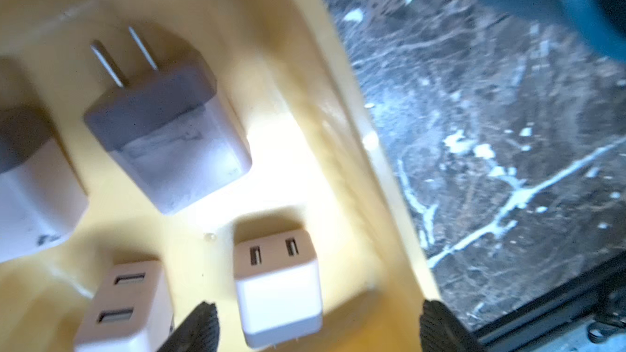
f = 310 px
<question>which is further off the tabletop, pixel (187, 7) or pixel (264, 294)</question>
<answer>Pixel (264, 294)</answer>
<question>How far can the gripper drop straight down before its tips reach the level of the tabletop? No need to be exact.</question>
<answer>7 cm</answer>
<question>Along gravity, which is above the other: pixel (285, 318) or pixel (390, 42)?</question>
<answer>Pixel (285, 318)</answer>
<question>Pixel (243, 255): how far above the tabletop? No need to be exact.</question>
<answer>2 cm</answer>
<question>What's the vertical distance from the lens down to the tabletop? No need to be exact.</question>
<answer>14 cm</answer>
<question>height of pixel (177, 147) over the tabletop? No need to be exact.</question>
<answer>3 cm</answer>
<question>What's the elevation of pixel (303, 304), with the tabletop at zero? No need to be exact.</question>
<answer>3 cm</answer>
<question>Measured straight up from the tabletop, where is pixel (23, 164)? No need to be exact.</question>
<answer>3 cm</answer>
